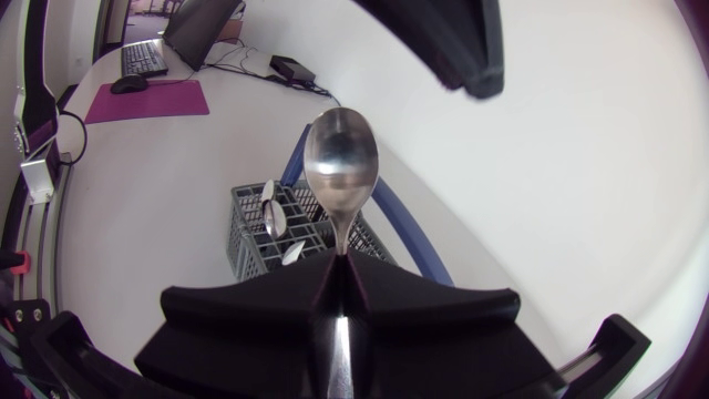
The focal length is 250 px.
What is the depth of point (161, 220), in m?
0.30
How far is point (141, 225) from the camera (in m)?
0.28
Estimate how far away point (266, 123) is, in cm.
64.1
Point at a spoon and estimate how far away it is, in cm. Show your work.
Location: (340, 160)
Endpoints: (307, 181), (376, 181)
Size in the image = 376 − 307 = 69 px
Physical size ≈ 2.6 cm
Distance from the camera = focal length × physical size ÷ size in the image = 250 × 2.6 ÷ 69 = 9.4 cm
